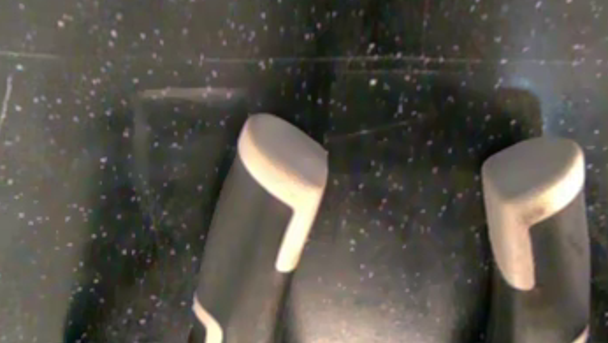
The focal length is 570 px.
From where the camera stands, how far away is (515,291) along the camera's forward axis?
0.075 metres

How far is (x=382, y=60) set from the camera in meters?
0.078

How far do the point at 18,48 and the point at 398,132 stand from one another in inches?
2.14

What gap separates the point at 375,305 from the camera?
3.62 inches

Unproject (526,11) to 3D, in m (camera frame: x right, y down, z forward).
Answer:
(0.031, -0.022, 0.076)

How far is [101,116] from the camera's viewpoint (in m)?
0.083

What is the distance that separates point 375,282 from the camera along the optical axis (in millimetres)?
91

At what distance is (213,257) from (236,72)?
0.083 feet

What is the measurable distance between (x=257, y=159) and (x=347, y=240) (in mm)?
25

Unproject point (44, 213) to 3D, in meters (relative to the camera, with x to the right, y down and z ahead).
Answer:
(-0.039, 0.006, 0.090)

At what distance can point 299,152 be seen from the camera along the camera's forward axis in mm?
74

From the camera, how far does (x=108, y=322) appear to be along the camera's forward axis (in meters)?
0.096

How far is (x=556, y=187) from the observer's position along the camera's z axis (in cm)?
6.8

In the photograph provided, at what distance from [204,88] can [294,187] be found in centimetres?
2.2

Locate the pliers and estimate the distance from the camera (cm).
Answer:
[266,273], 7.4 cm
